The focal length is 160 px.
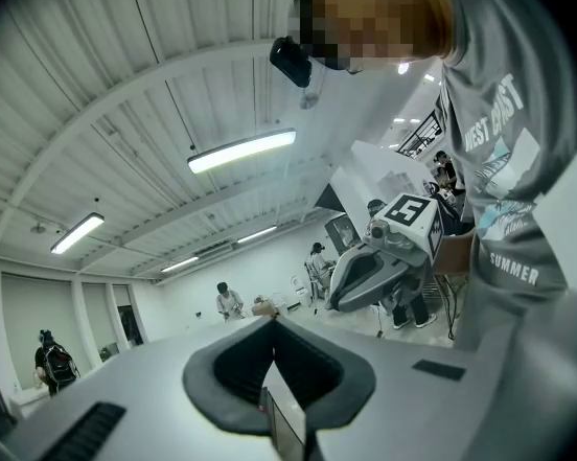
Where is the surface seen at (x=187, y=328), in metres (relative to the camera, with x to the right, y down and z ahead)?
(-3.170, 3.109, 3.882)

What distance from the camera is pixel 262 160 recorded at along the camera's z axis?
226.3cm

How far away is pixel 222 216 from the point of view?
10.715ft

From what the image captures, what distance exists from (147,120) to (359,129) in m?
2.976

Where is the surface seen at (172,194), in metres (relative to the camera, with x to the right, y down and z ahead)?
(-1.631, -0.538, 1.911)

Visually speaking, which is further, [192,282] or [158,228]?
[192,282]

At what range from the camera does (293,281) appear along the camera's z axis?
4832mm

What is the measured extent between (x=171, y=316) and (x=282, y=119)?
590.7 centimetres

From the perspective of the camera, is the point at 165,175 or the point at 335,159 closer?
the point at 165,175

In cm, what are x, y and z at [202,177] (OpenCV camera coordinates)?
(-116.5, -75.2, 194.3)

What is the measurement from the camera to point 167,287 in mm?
4090

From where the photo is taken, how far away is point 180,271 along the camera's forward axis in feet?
13.757

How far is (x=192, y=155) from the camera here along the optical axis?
1547mm

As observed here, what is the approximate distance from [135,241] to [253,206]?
247.5 cm

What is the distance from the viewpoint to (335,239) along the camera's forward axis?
14.168 feet

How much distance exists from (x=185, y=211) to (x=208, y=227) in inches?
46.85

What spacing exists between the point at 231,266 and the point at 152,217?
115.91 inches

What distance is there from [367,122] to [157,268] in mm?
6094

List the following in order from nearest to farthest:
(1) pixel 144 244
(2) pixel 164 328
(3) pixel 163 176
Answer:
(3) pixel 163 176 → (1) pixel 144 244 → (2) pixel 164 328

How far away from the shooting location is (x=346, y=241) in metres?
4.008

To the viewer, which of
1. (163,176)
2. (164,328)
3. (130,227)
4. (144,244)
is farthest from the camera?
(164,328)

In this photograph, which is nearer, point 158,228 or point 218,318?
point 158,228

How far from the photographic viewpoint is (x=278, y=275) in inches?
189.26
